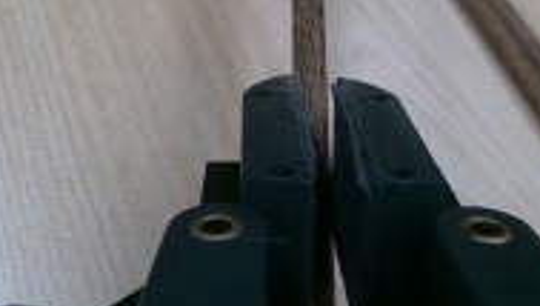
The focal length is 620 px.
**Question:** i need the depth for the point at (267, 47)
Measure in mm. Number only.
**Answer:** 166

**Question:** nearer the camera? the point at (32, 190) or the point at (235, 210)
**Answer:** point at (235, 210)

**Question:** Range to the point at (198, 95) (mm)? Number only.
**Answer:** 157

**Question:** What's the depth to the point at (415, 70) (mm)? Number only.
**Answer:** 168

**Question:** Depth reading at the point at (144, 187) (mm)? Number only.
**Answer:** 144

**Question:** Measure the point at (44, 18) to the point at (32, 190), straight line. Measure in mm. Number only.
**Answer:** 49

